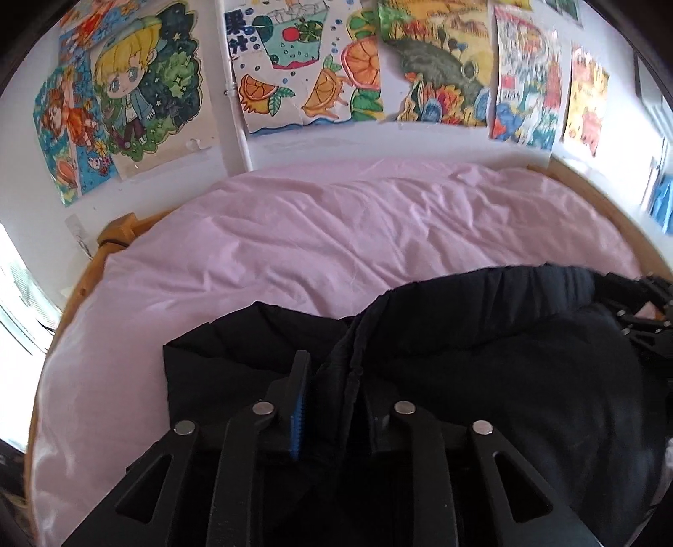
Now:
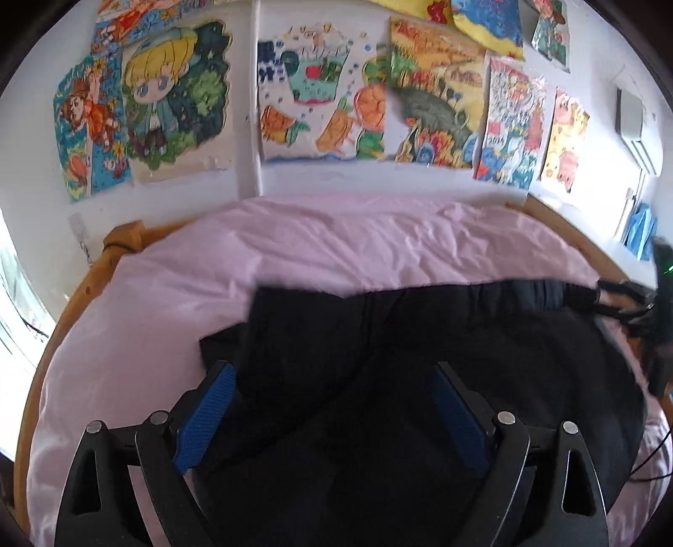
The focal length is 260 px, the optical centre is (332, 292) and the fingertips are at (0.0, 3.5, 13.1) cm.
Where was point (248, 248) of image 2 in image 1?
[225, 233]
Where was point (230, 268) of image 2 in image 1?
[204, 258]
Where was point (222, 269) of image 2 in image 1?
[196, 261]
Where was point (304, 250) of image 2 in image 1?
[288, 229]
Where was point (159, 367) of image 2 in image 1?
[127, 376]
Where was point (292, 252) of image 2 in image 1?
[273, 233]
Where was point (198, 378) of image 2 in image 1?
[163, 388]
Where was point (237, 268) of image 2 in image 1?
[211, 258]
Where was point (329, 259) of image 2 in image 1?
[318, 238]
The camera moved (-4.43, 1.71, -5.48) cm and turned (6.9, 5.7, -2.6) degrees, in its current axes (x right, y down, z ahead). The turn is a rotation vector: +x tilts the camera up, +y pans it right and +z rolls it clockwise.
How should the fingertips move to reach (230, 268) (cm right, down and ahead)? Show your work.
In image 1: (204, 258)
Lens distortion: too large to triangulate
Estimated depth ≈ 32.4 cm
Right of the camera ≈ -13.5 cm
Down from the camera ≈ -3.2 cm
From the fingertips = (right, down, depth) - fingertips = (-13.5, -3.2, 32.4) - (0.0, 3.5, 13.1) = (-13.5, -6.7, 19.3) cm
Would closing now pinch that exact spot? no
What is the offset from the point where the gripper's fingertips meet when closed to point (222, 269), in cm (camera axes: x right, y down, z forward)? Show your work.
In image 1: (196, 261)
Lens distortion: too large to triangulate
Estimated depth ≈ 32.0 cm
Right of the camera ≈ -14.5 cm
Down from the camera ≈ -3.0 cm
From the fingertips = (right, down, depth) - fingertips = (-14.5, -3.0, 32.0) - (0.0, 3.5, 13.1) = (-14.5, -6.5, 18.9) cm
Would closing now pinch that exact spot? no
